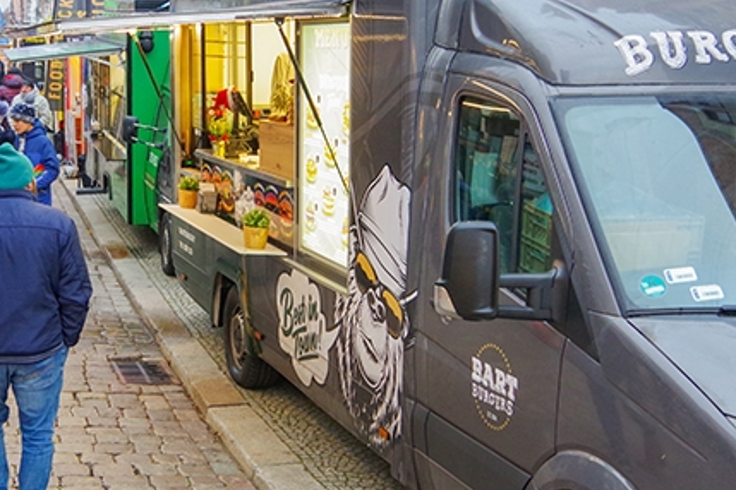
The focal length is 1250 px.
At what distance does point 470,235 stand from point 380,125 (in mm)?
1770

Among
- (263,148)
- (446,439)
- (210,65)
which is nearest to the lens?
(446,439)

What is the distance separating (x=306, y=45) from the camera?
286 inches

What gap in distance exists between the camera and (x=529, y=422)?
4.50 meters

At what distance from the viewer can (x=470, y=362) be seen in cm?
493

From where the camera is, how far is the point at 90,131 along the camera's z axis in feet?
60.5

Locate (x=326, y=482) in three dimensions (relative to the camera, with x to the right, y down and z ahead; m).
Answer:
(-0.22, 1.23, 6.54)

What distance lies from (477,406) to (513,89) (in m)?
1.21

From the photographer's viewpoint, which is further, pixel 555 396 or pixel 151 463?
pixel 151 463

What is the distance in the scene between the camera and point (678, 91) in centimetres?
463

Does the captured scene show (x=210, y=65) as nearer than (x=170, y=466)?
No

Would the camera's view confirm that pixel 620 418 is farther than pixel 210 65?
No

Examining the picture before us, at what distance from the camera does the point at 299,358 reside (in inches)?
279

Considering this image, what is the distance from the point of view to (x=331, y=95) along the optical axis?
22.3 ft

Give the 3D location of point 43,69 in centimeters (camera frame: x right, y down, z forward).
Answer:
(-795, -433, 2986)

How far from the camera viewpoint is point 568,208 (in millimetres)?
4347

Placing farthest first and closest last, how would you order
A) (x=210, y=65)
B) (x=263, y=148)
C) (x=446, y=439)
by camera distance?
(x=210, y=65) > (x=263, y=148) > (x=446, y=439)

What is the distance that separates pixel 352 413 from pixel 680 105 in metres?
2.41

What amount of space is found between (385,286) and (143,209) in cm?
829

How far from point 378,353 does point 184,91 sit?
18.6ft

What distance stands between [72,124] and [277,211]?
52.8 feet

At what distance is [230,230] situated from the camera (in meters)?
8.73

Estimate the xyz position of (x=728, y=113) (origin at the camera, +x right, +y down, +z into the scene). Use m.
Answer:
(1.27, -0.47, 4.64)
